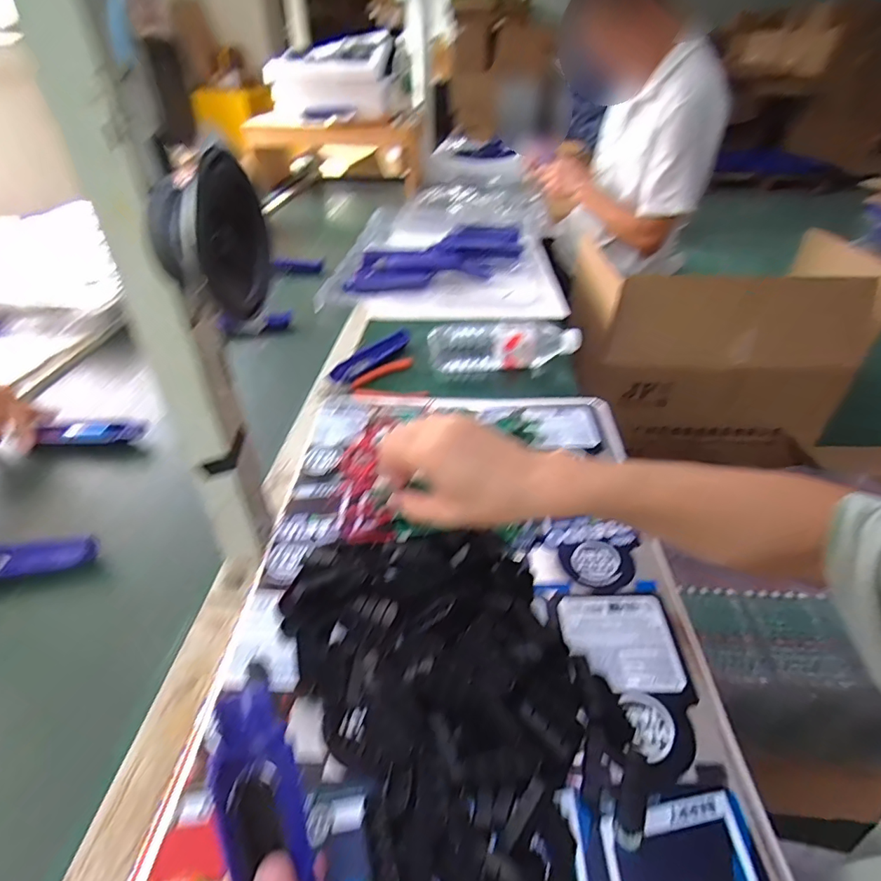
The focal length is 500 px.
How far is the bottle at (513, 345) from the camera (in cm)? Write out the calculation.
Endpoints: (428, 350), (581, 342)
Actual size ~ 23.6 cm
Size in the image = sqrt((581 - 428)**2 + (350 - 342)**2) = 153 px
Distance from the camera = focal length * actual size / size in the image = 500 * 23.6 / 153 = 77.1 cm
